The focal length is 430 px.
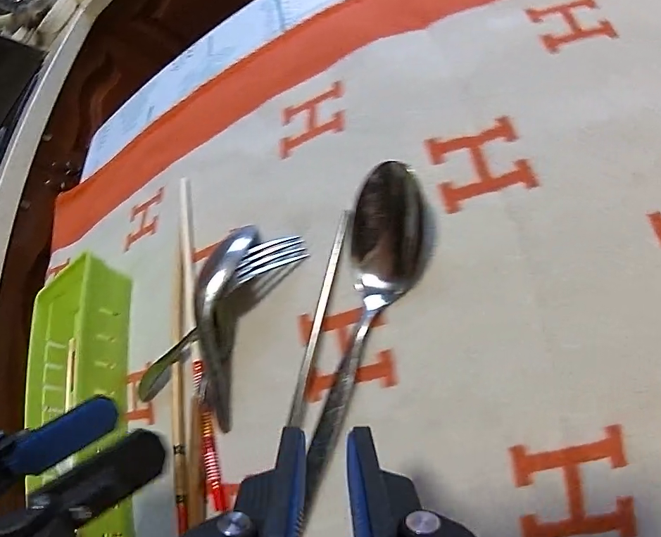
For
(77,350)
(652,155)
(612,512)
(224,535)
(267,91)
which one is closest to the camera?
(224,535)

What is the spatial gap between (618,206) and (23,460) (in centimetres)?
27.9

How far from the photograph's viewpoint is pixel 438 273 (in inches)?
7.37

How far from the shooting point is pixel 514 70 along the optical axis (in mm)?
200

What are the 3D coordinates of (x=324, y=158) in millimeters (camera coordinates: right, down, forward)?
(-4, -65, 249)

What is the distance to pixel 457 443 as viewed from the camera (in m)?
0.157

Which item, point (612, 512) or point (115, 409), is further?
point (115, 409)

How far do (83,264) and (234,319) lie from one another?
0.160 metres

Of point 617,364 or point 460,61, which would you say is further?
point 460,61

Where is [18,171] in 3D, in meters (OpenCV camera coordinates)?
(-0.433, -0.153, 0.481)

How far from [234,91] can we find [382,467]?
0.302 meters

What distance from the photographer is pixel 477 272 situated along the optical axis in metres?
0.177

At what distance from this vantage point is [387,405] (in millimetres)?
178

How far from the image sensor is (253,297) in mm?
242

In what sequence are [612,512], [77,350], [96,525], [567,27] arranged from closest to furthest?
[612,512], [567,27], [96,525], [77,350]

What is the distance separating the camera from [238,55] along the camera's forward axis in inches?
14.49

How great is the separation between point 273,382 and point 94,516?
12.1 centimetres

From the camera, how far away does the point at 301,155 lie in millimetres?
260

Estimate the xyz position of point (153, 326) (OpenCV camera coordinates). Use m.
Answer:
(-0.127, 0.039, 0.289)

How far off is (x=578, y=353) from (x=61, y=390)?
395 mm

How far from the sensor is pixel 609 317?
141mm

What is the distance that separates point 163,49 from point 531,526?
1.002 metres

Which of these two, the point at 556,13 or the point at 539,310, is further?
the point at 556,13
